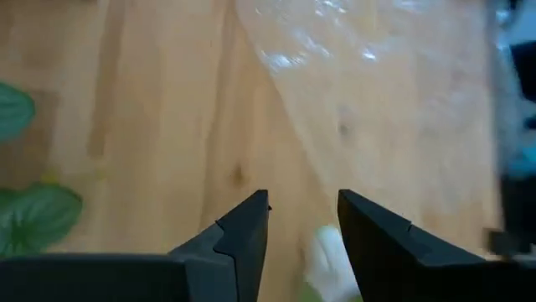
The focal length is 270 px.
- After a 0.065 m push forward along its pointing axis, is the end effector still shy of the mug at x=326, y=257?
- yes
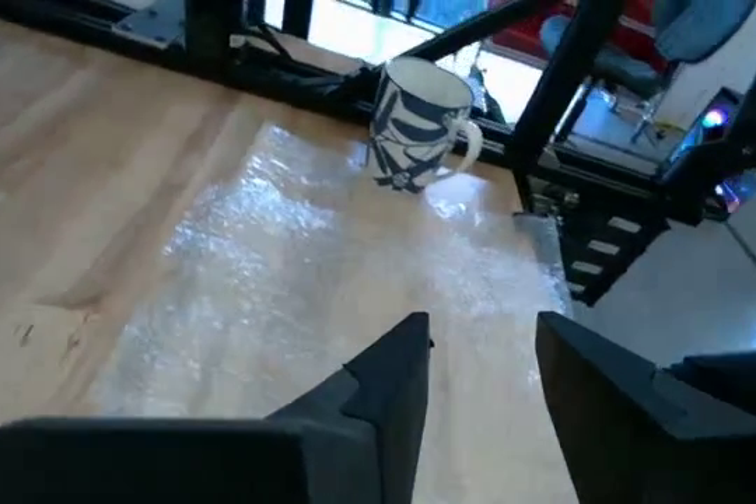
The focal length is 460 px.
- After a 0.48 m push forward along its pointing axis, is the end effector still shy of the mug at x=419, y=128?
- no
